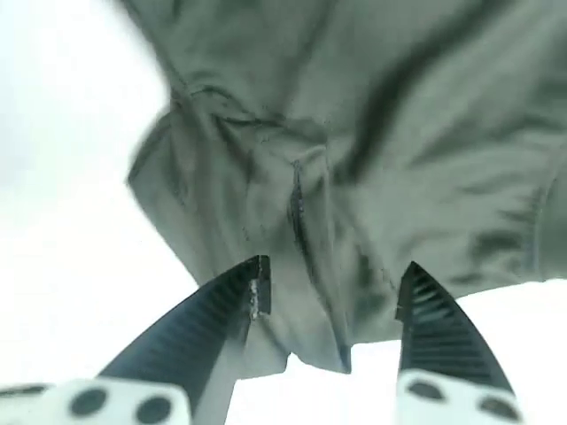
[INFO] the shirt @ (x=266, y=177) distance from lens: 6.2 in
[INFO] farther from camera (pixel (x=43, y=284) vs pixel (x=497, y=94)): pixel (x=43, y=284)
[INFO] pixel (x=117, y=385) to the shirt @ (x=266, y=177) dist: 3.8 in
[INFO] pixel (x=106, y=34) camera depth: 5.5 in
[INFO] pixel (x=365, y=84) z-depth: 5.9 in
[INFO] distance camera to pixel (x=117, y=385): 3.0 in
